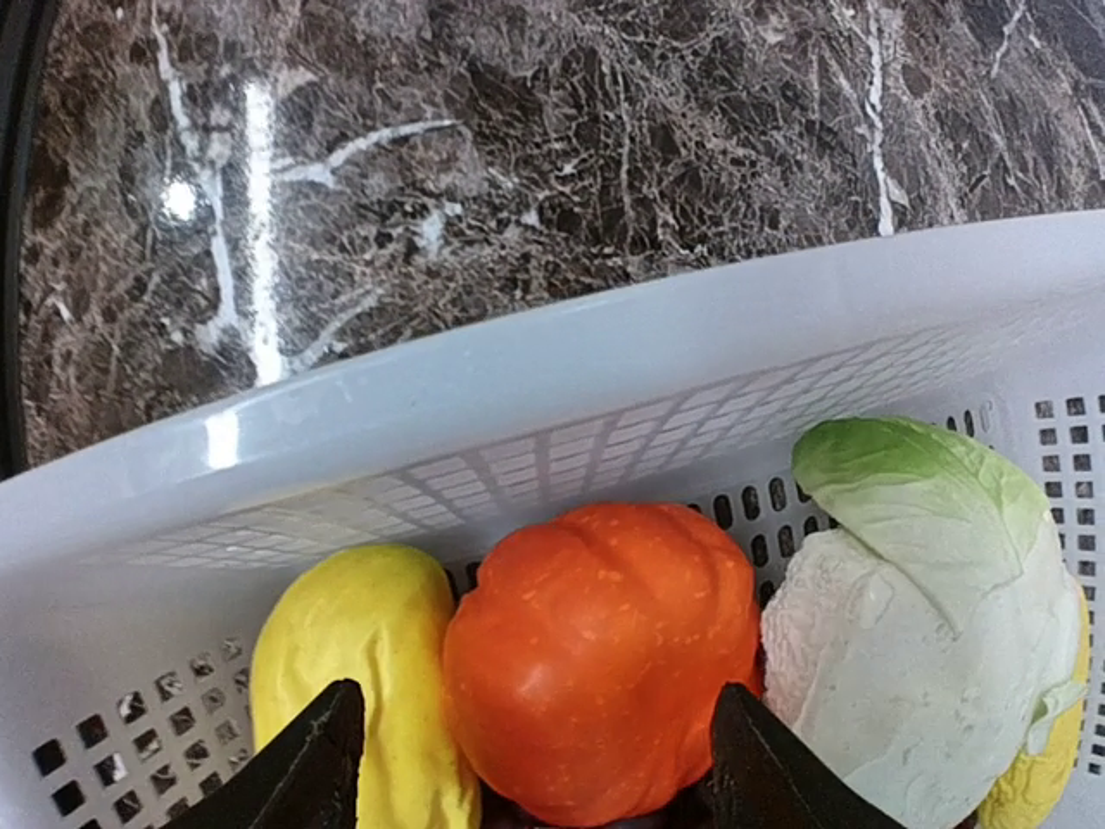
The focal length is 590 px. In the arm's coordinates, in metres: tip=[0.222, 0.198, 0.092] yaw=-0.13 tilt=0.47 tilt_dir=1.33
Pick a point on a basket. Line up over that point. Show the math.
Basket: pixel (397, 423)
Going straight down, the gripper lands at: (535, 691)
Gap right in the image ≈ -0.018 m
Gap up in the image ≈ 0.051 m
Image right, in the arm's axes = (cos(yaw), sin(yaw)) = (cos(-0.13), sin(-0.13)) = (0.992, -0.130)
Image up, in the arm's axes = (-sin(yaw), cos(yaw)) = (0.130, 0.992)
Move = gap right × image right + gap up × image up = -0.018 × (0.992, -0.130) + 0.051 × (0.130, 0.992) = (-0.011, 0.053) m
New position = tip + move = (0.222, 0.198) + (-0.011, 0.053) = (0.211, 0.251) m
Distance to move = √((-0.011)² + 0.053²) = 0.054 m
Lined up already (within 0.02 m)? 0.054 ≥ 0.02, so no
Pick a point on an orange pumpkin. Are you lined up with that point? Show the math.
Orange pumpkin: pixel (608, 622)
Going straight down, the gripper lands at: (535, 691)
Gap right in the image ≈ 0.013 m
Gap up in the image ≈ 0.014 m
Image right, in the arm's axes = (cos(yaw), sin(yaw)) = (cos(-0.13), sin(-0.13)) = (0.992, -0.130)
Image up, in the arm's axes = (-sin(yaw), cos(yaw)) = (0.130, 0.992)
Move = gap right × image right + gap up × image up = 0.013 × (0.992, -0.130) + 0.014 × (0.130, 0.992) = (0.015, 0.012) m
New position = tip + move = (0.222, 0.198) + (0.015, 0.012) = (0.237, 0.210) m
Distance to move = √(0.015² + 0.012²) = 0.019 m
Lined up (within 0.02 m)? 0.019 < 0.02, so yes
